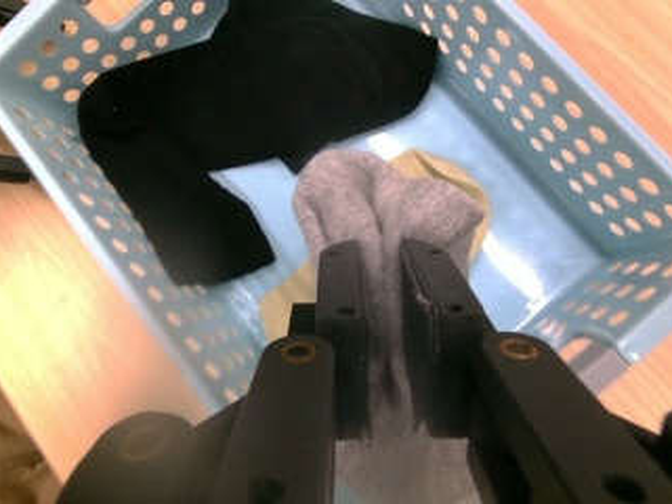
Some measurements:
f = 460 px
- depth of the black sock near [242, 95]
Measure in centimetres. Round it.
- Around 28 cm
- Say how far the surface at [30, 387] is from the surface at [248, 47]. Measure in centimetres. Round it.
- Around 26 cm
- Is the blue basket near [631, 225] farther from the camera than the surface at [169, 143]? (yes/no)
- No
